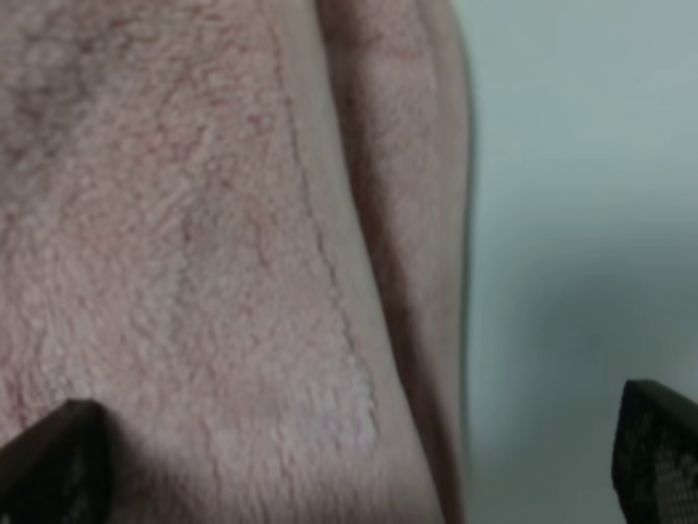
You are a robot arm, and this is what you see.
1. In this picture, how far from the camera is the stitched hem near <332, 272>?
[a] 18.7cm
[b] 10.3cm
b
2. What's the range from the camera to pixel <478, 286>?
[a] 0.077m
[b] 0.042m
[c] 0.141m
c
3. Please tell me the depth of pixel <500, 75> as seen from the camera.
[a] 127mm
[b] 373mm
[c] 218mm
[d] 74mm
a
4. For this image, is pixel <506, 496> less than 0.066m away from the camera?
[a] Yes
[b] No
b
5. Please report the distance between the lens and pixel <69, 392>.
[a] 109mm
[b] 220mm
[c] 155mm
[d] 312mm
a
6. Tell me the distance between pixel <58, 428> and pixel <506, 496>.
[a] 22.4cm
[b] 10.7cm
b
